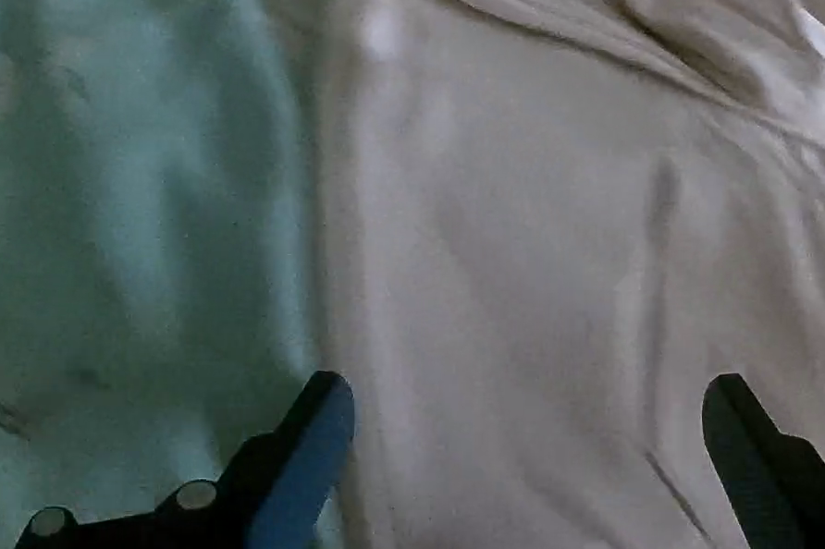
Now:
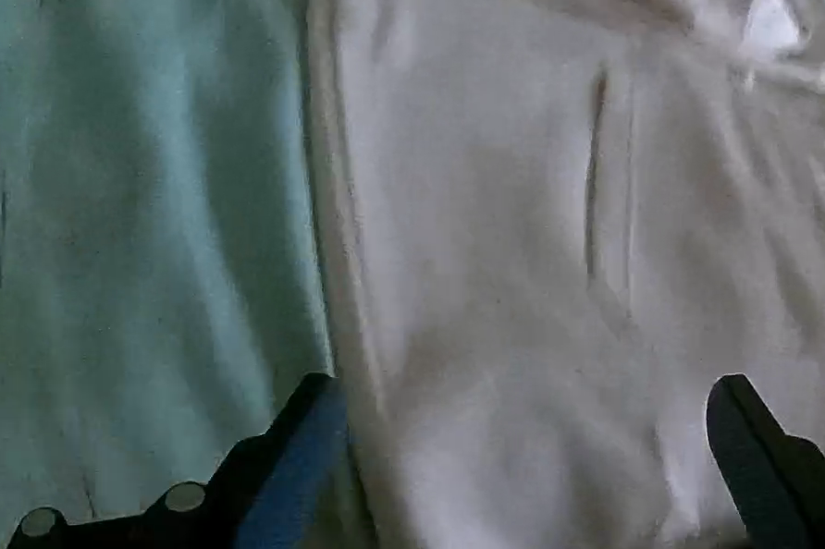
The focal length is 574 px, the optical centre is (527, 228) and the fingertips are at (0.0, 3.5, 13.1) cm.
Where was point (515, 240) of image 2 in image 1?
[548, 344]
